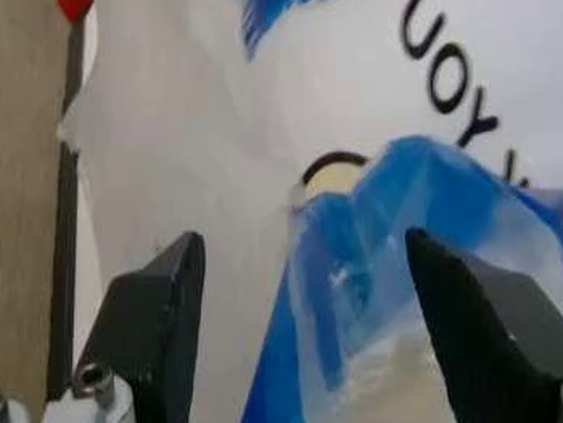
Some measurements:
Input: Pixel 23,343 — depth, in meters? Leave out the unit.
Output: 0.606
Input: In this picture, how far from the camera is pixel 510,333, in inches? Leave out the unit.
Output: 3.8
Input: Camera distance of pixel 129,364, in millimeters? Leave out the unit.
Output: 92
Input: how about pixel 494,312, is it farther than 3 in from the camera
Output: Yes
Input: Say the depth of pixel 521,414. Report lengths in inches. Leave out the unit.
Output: 3.6
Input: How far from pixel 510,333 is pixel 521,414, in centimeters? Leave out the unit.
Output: 1.1
